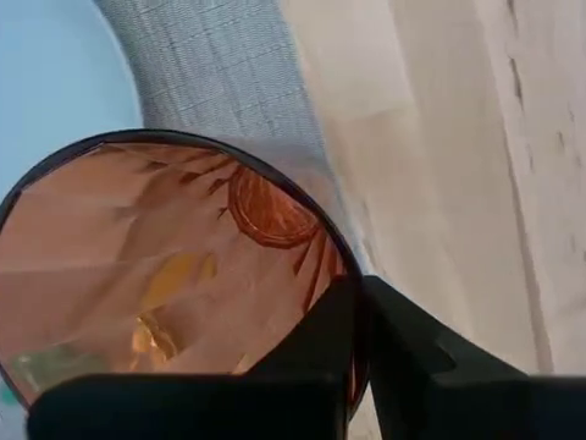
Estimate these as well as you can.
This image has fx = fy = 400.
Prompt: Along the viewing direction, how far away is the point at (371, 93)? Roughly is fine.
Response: Roughly 9 in.

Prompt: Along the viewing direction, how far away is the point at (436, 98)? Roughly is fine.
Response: Roughly 8 in.

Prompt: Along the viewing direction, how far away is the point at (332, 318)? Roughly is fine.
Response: Roughly 3 in.

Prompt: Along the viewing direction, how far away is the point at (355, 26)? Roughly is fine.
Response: Roughly 8 in.

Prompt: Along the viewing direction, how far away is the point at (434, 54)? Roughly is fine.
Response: Roughly 8 in.

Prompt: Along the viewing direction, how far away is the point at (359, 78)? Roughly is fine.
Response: Roughly 9 in.

